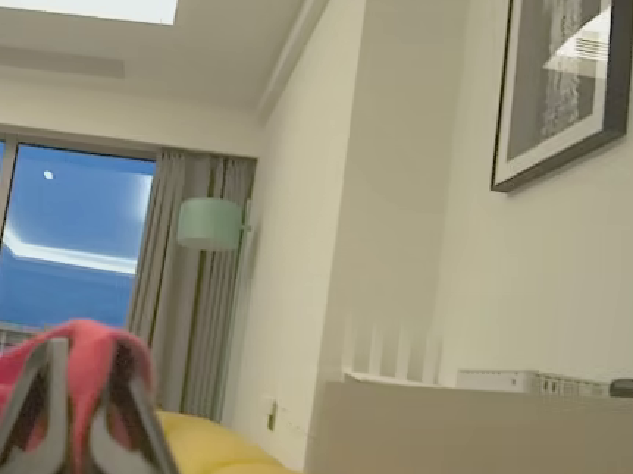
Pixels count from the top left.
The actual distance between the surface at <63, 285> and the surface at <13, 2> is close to 140 cm.
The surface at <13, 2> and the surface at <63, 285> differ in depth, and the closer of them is the surface at <13, 2>.
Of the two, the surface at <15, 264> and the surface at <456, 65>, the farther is the surface at <15, 264>.
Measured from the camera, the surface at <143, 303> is 334 cm away.
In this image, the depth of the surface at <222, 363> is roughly 332 cm.
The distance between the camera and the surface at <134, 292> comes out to 340 cm.
